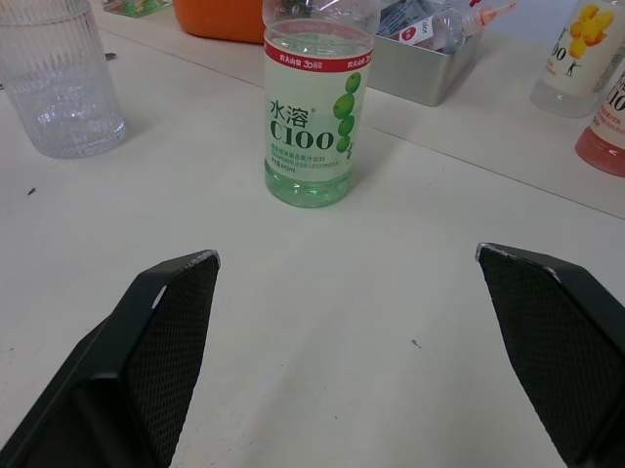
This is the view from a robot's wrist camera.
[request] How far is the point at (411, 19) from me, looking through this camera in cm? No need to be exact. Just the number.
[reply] 42
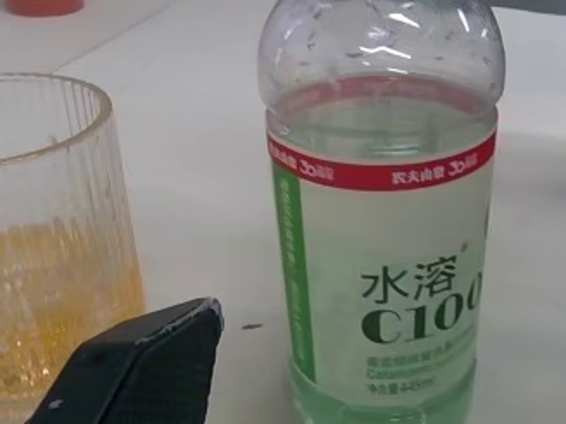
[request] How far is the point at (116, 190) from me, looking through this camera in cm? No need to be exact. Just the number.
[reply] 22
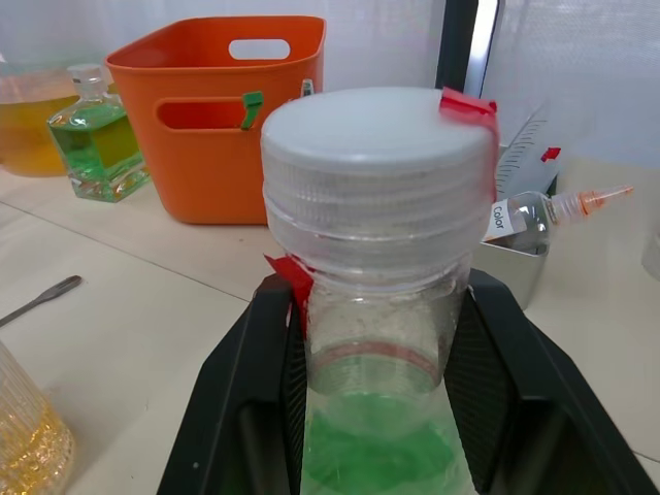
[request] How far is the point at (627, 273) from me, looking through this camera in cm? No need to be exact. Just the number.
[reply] 33
